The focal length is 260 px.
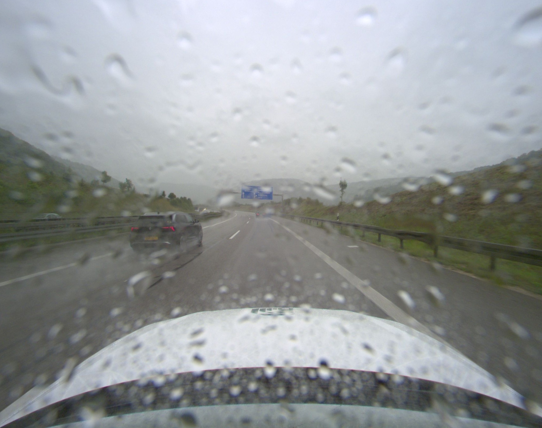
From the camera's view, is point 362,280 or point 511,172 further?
point 511,172

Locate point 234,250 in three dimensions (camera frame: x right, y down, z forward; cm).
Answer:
(-138, 135, 968)

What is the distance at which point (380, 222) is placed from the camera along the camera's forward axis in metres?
19.8

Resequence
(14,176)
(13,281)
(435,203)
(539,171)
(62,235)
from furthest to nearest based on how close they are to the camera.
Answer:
(14,176)
(435,203)
(62,235)
(539,171)
(13,281)

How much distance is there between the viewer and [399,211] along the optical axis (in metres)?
19.4

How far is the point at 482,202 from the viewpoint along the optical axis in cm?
1305

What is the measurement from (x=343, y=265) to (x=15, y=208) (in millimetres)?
46704

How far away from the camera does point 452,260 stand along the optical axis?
286 inches

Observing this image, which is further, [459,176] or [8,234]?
[459,176]

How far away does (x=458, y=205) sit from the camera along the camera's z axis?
1420 cm

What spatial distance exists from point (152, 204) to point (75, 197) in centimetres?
5424

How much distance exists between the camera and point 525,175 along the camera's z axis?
505 inches

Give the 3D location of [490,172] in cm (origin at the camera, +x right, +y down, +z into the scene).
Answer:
(1386, -262, 1645)

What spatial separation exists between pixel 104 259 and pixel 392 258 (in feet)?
27.8

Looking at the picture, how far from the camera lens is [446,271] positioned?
611cm

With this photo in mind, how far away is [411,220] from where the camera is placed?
1641 cm

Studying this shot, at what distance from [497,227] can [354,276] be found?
8634 mm

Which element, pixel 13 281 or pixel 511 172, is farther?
pixel 511 172

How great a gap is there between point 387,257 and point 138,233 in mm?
7567

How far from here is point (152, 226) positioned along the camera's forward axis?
794cm

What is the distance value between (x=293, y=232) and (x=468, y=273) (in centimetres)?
1228

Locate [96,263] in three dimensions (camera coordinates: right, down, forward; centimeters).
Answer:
(-504, 140, 746)

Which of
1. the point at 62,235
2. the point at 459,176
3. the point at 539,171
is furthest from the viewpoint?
the point at 459,176
